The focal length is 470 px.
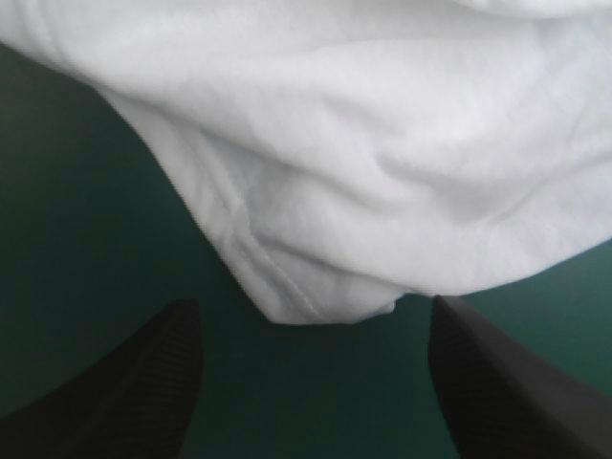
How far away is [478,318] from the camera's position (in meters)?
0.10

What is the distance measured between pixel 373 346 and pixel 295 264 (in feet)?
0.13

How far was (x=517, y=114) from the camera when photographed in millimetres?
136

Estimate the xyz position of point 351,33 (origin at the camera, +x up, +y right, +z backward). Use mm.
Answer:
(49, 13, -135)

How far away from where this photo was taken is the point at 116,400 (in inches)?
2.99

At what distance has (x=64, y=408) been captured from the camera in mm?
73

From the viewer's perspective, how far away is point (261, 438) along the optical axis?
0.16 m

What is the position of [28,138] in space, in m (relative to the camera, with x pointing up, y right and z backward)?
(0.021, -0.082, -0.141)

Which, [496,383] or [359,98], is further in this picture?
[359,98]

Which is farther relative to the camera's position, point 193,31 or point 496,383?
point 193,31

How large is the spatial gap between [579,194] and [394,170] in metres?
0.06

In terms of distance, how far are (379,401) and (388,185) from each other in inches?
2.82

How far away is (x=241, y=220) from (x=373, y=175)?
40mm

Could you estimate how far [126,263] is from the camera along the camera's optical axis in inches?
5.73

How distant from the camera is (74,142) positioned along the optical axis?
142 millimetres

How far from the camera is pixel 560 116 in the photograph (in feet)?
0.44

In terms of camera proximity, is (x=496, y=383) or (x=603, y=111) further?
(x=603, y=111)

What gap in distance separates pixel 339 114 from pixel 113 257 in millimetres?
81

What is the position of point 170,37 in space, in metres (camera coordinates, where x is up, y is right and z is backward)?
(0.047, -0.037, -0.131)

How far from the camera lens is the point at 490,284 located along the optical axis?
0.476 feet

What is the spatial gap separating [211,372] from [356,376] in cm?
4.7
